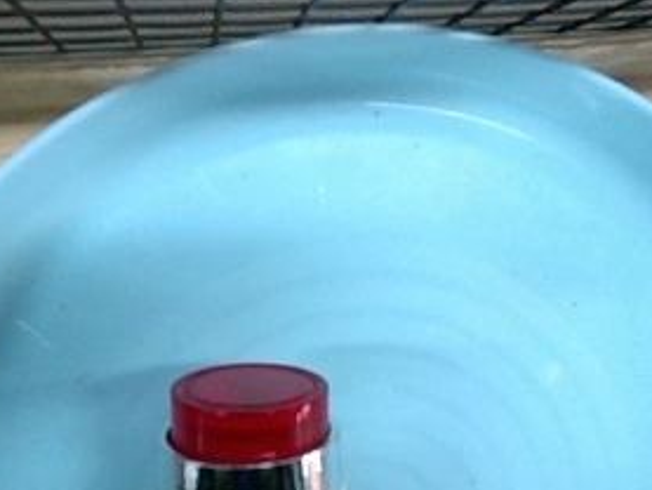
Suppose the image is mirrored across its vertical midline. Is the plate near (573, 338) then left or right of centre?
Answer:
Left
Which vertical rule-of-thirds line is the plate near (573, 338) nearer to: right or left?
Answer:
Right
